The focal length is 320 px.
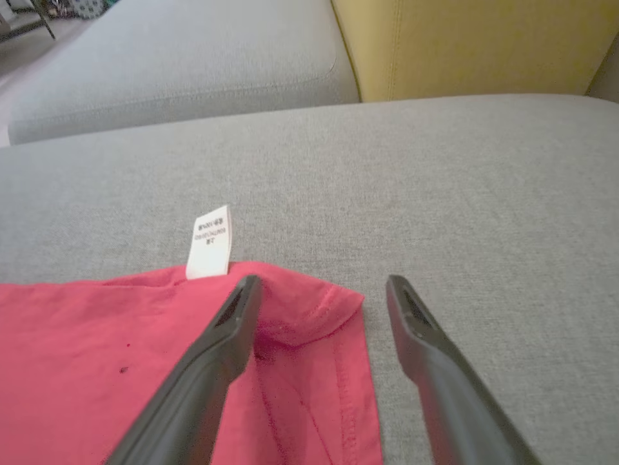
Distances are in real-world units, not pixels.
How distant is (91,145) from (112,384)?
0.844 ft

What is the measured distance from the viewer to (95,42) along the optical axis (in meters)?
0.585

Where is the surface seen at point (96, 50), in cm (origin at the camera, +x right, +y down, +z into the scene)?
(-36.0, -30.7, 55.9)

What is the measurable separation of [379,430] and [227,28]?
0.620 meters

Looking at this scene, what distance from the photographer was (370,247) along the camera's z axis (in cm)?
19.1

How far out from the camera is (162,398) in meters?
0.064

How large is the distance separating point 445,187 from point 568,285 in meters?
0.095

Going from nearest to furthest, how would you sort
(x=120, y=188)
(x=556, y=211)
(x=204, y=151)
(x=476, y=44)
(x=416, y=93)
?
(x=556, y=211) → (x=120, y=188) → (x=204, y=151) → (x=476, y=44) → (x=416, y=93)

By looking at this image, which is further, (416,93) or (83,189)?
(416,93)

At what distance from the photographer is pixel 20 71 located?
1.667 m

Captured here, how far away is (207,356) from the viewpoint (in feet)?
0.252

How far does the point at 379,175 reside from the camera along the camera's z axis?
237mm

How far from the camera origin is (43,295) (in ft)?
0.581

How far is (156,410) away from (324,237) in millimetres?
146

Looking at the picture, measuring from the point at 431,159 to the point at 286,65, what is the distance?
1.083ft

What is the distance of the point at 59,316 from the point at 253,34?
1.696 feet

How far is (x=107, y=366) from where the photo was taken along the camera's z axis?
5.92 inches

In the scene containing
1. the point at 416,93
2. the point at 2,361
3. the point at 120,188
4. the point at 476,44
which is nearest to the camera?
the point at 2,361

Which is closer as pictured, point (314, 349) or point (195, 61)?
point (314, 349)

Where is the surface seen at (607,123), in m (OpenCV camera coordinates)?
(0.277, -0.102, 0.286)

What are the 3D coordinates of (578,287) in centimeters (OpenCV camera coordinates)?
(14.6, 2.9, 16.3)

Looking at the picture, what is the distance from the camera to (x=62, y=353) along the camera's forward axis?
0.518 feet

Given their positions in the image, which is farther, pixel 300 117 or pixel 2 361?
pixel 300 117
